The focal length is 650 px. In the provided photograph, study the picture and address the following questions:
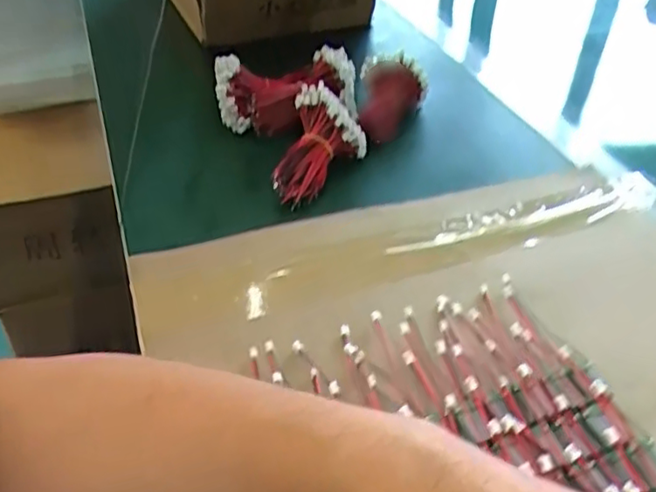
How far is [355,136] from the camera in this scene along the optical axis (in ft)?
1.805

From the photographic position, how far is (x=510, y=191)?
20.92 inches

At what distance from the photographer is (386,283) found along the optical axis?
458 mm

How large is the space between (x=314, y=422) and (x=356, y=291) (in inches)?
7.77

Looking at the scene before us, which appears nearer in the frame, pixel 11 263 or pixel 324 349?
pixel 324 349

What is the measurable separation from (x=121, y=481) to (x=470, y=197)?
0.344 meters

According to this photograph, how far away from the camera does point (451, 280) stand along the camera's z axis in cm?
45.9

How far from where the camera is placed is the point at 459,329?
404 millimetres

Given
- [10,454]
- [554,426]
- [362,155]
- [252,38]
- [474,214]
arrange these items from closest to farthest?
[10,454]
[554,426]
[474,214]
[362,155]
[252,38]

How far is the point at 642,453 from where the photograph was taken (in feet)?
1.130

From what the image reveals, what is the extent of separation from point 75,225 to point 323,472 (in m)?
0.830

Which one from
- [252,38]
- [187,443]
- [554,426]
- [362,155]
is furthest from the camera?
[252,38]

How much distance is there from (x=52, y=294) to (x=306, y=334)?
844mm

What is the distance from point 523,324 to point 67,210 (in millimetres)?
748

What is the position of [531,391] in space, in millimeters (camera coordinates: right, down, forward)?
(116, 83, 372)

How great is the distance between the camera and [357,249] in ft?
1.579

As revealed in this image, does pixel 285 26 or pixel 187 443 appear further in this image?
pixel 285 26

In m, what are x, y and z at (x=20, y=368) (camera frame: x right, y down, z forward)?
(-0.159, 0.063, 0.336)

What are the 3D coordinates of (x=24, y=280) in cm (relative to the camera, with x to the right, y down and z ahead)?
(-50.5, 5.8, 108.2)

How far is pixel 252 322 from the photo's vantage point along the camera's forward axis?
17.09 inches

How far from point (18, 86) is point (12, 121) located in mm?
91

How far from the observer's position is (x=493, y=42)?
152.0 centimetres

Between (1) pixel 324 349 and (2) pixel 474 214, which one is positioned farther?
(2) pixel 474 214
